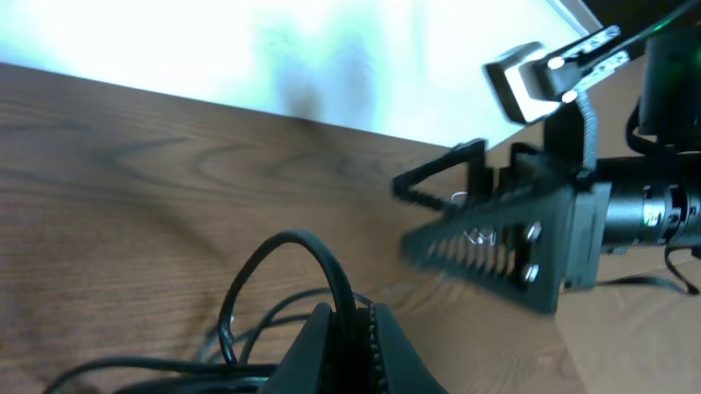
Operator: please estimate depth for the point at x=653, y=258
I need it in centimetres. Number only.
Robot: 73.2
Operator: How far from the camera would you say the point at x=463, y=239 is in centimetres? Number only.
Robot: 17.3
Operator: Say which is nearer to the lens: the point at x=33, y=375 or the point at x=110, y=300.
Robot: point at x=33, y=375
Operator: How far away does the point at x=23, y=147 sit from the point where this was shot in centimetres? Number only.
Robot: 34.0
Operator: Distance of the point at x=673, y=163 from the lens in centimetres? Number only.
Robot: 19.6
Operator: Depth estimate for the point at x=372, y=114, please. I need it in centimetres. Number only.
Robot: 66.5
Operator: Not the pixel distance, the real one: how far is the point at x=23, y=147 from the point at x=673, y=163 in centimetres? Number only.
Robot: 51.8
